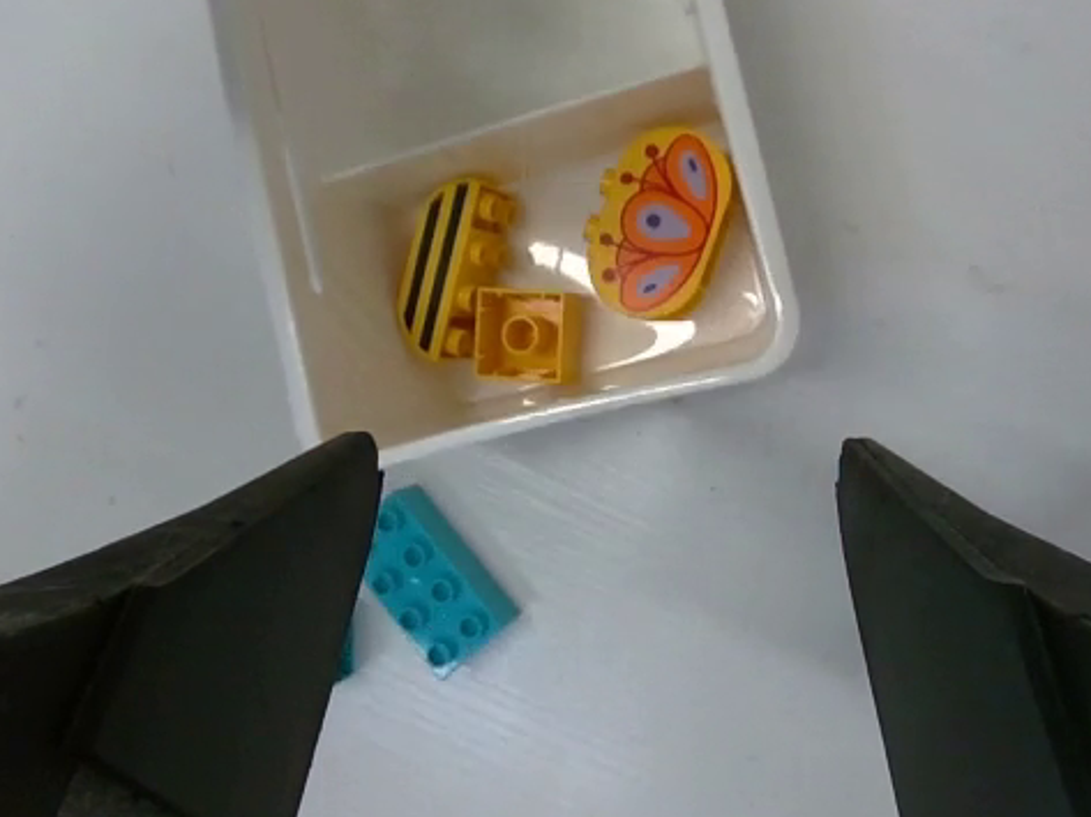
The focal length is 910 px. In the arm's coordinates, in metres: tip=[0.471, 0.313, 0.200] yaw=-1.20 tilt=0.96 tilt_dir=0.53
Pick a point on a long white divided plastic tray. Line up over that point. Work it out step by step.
Long white divided plastic tray: at (497, 12)
Going straight down, the gripper lands at: (735, 431)
Gap right in the image ≈ -0.089 m
Gap up in the image ≈ 0.158 m
Image right, in the arm's axes = (cos(yaw), sin(yaw)) = (cos(-1.20), sin(-1.20)) = (0.362, -0.932)
Image up, in the arm's axes = (-sin(yaw), cos(yaw)) = (0.932, 0.362)
Move = gap right × image right + gap up × image up = -0.089 × (0.362, -0.932) + 0.158 × (0.932, 0.362) = (0.115, 0.140) m
New position = tip + move = (0.471, 0.313) + (0.115, 0.140) = (0.586, 0.453) m
Length of the move = √(0.115² + 0.140²) = 0.181 m
Lined up before the move (within 0.02 m)? 0.181 ≥ 0.02, so no
